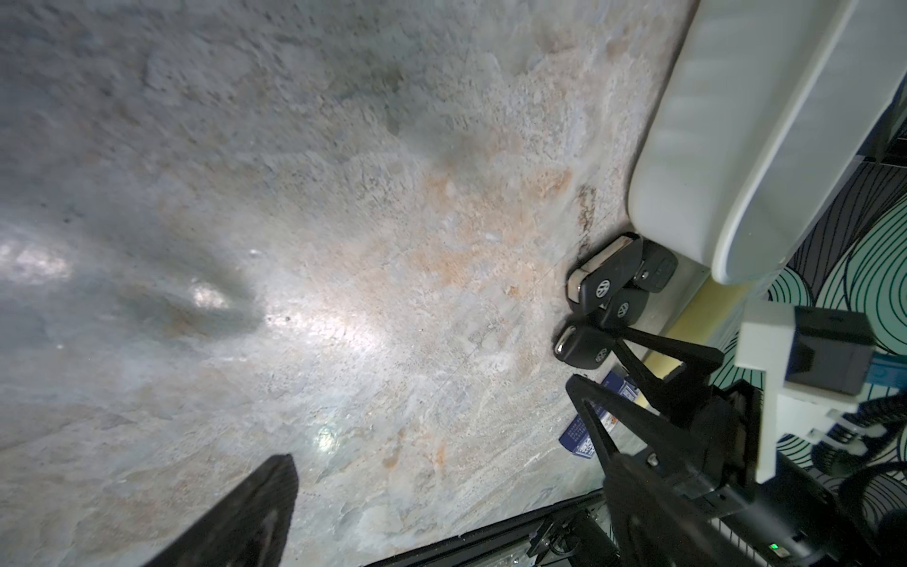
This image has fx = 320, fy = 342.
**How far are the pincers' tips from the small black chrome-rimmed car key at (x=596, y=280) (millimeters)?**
154 mm

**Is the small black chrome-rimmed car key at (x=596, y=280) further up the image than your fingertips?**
yep

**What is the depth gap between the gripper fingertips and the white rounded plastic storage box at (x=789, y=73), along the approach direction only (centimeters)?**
8.9 cm

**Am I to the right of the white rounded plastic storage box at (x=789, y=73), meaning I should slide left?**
nope

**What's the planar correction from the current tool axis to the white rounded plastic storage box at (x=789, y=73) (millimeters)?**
right by 138 mm, then up by 102 mm

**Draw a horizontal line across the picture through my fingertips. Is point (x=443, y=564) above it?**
nope

